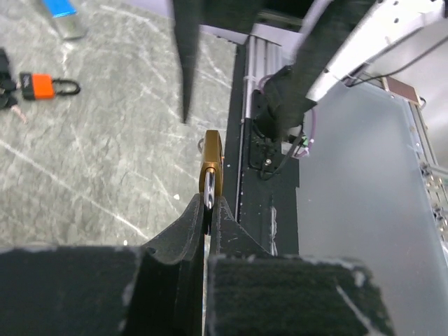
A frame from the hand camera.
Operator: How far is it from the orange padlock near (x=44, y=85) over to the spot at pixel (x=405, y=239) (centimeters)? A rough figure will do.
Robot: Approximately 76 centimeters.
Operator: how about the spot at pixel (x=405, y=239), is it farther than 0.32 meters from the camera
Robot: Yes.
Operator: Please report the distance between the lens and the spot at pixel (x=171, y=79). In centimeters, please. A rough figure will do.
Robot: It's roughly 55 centimeters from the lens.
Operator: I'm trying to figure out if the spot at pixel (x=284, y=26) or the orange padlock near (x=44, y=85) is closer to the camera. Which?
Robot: Closer: the spot at pixel (x=284, y=26)
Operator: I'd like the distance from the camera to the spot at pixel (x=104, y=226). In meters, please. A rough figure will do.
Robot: 0.40 meters from the camera.
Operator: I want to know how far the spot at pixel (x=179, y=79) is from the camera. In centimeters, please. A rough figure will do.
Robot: About 56 centimeters.
